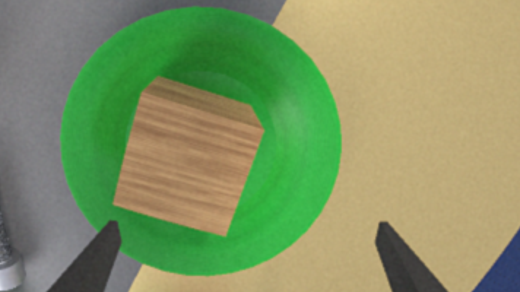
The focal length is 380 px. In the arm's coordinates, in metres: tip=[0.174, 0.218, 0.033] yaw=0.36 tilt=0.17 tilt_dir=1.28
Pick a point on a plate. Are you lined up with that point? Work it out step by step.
Plate: pixel (230, 72)
Where the gripper would land: (238, 186)
Error right in the image: about 0.000 m
Error up in the image: about 0.044 m
Image right, in the arm's axes = (cos(yaw), sin(yaw)) = (cos(0.36), sin(0.36)) = (0.936, 0.352)
Image up, in the arm's axes = (-sin(yaw), cos(yaw)) = (-0.352, 0.936)
Move = error right * image right + error up * image up = 0.000 * (0.936, 0.352) + 0.044 * (-0.352, 0.936) = (-0.015, 0.041) m
Goal = tip + move = (0.174, 0.218) + (-0.015, 0.041) = (0.159, 0.259) m
Length of the move = sqrt((-0.015)^2 + 0.041^2) = 0.044 m
Lined up (within 0.02 m)? 0.044 >= 0.02, so no
